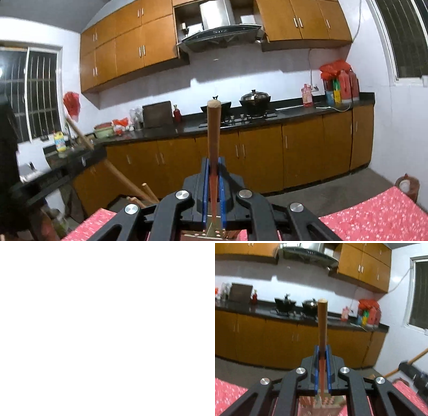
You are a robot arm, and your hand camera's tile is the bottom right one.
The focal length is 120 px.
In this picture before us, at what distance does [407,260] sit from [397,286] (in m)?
0.564

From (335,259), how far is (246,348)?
1650mm

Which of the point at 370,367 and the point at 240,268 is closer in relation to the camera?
the point at 240,268

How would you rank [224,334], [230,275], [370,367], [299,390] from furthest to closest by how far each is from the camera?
1. [370,367]
2. [230,275]
3. [224,334]
4. [299,390]

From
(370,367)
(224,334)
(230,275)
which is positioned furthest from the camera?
(370,367)

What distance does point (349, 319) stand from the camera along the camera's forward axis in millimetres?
2156

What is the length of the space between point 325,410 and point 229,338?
56.82 inches

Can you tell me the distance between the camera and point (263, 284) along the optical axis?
1548mm

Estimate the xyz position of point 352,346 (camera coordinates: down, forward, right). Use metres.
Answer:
(0.260, 1.662, 0.452)

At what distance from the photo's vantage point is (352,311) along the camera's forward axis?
7.005 feet

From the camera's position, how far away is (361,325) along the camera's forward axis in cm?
178.1

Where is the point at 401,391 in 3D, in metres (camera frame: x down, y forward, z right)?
(0.409, 0.522, 0.501)

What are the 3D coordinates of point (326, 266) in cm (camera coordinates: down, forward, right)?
(-100.3, 164.1, 8.6)

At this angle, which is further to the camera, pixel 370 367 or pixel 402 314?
pixel 370 367

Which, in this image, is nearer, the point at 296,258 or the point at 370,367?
the point at 296,258

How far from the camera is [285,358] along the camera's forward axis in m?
1.409

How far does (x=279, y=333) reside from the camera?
4.245ft

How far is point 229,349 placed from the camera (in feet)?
3.751

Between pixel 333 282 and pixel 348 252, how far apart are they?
611 mm

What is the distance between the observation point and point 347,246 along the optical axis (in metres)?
1.398

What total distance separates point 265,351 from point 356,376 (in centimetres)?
144.3

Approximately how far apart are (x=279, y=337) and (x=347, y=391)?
1.342m

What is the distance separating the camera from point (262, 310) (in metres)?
1.343
